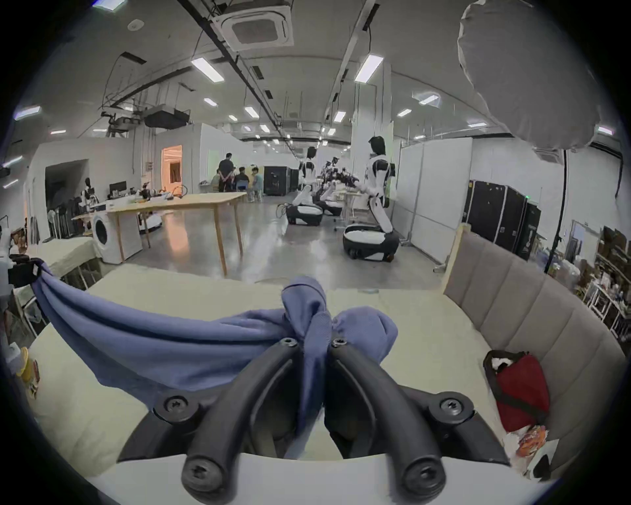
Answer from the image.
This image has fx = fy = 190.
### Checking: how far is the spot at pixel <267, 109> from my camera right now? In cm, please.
The spot at pixel <267, 109> sits about 562.6 cm away.

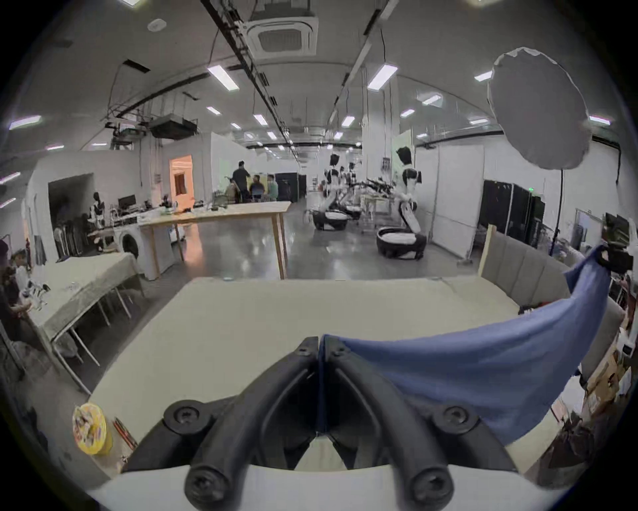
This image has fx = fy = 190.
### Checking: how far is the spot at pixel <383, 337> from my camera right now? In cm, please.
The spot at pixel <383, 337> sits about 65.0 cm away.

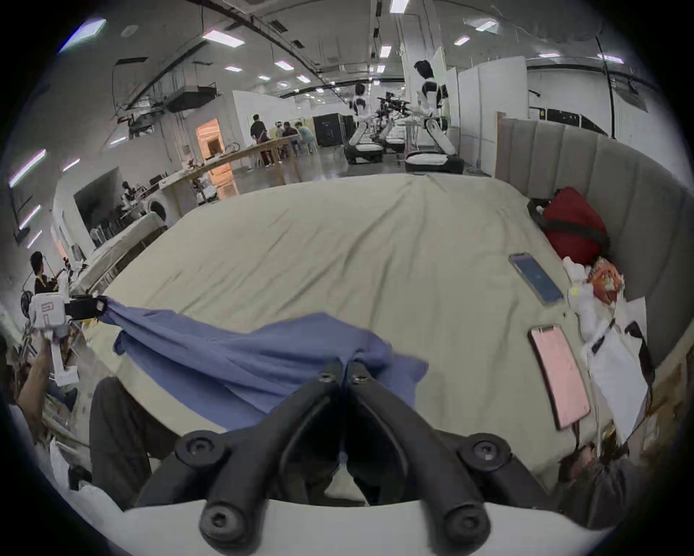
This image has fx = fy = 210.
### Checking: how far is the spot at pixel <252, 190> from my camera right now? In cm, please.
The spot at pixel <252, 190> sits about 347.2 cm away.

